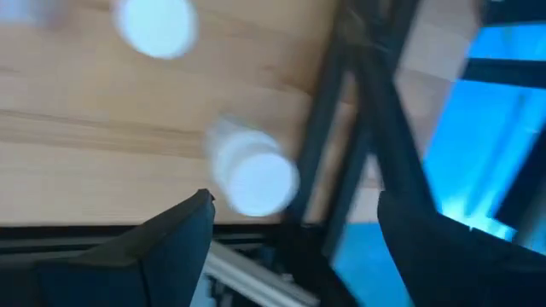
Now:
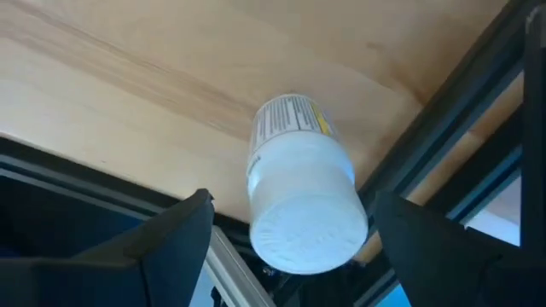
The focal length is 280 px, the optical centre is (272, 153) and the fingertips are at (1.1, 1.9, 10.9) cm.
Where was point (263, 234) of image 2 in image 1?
[237, 195]
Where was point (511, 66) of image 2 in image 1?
[344, 64]
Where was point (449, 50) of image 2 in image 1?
[310, 57]
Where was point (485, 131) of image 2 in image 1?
[352, 99]
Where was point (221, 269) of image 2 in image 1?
[224, 264]
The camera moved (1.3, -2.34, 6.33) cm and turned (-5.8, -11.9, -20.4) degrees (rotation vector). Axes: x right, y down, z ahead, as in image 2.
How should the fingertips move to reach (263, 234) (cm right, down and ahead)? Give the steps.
Same point in image 1: (237, 195)
Lens distortion: small
With the camera's turn undone = (237, 195) rotated by (5.8, 11.9, 20.4) degrees = (287, 162)
Parallax in y = 162 - 234 = -72 px
Pixels from centre = 162 - 153 = 9 px
Depth = (focal length × move down - pixels from centre × move ahead) / parallax = (280 × (-2.34) - 9 × 6.33) / (-72) = (-655.2 - 56.97) / (-72) = -712.17 / (-72) = 9.9 cm
Right of the camera = (x - centre x) × depth / focal length = (263 - 272) × 9.9 / 280 = -0.3 cm
Down from the camera = (y - centre y) × depth / focal length = (234 - 153) × 9.9 / 280 = 2.9 cm
Offset = (right, down, depth) - fingertips = (-0.3, 2.9, 9.9) - (1.1, 1.9, 10.9) = (-1.4, 1.0, -1.0) cm
Would closing now pinch that exact spot? yes
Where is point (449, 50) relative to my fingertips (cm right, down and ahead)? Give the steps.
Same point in image 1: (310, 57)
Lens distortion: small
With the camera's turn undone = (310, 57) rotated by (5.8, 11.9, 20.4) degrees = (414, 50)
Parallax in x = 414 - 449 = -35 px
Pixels from centre = 414 - 272 = 142 px
Depth = (focal length × move right - pixels from centre × move ahead) / parallax = (280 × 1.3 - 142 × 6.33) / (-35) = (364 - 898.86) / (-35) = -534.86 / (-35) = 15.3 cm
Right of the camera = (x - centre x) × depth / focal length = (449 - 272) × 15.3 / 280 = 9.7 cm
Down from the camera = (y - centre y) × depth / focal length = (50 - 153) × 15.3 / 280 = -5.6 cm
Offset = (right, down, depth) - fingertips = (9.7, -5.6, 15.3) - (1.1, 1.9, 10.9) = (8.6, -7.5, 4.4) cm
Would closing now pinch that exact spot? no
